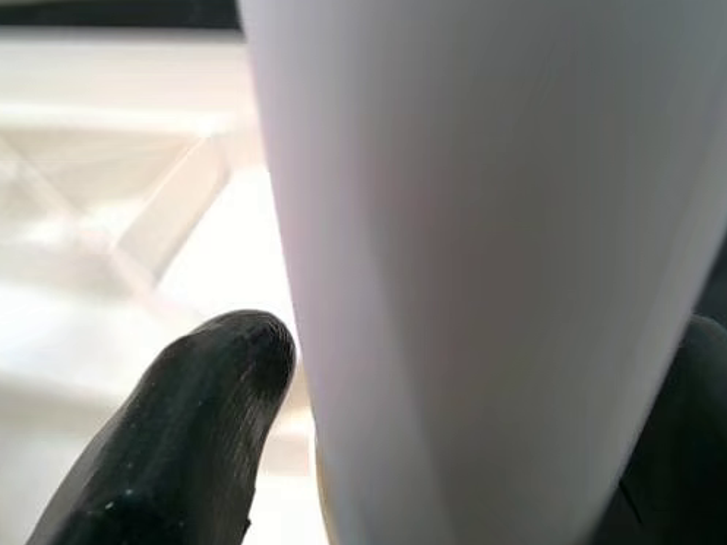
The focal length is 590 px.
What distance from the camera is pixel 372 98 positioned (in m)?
0.056

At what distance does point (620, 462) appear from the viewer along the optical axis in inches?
2.68

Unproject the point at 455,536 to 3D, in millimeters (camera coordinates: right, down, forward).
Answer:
(10, 29, 64)

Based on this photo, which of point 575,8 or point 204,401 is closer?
point 575,8

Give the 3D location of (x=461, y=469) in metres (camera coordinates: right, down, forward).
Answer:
(0.010, 0.020, 0.059)

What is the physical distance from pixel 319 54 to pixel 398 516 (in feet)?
0.163

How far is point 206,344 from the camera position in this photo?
0.079 metres

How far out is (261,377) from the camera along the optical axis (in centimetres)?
8.3

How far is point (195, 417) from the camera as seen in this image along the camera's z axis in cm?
6.6

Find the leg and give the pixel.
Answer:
(492,219)

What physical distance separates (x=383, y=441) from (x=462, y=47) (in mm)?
39

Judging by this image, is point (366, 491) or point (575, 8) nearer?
point (575, 8)

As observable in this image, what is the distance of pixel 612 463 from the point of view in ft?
0.216

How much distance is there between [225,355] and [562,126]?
0.051 meters

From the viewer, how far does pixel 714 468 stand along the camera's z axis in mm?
63

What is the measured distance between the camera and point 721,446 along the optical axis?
6.3cm
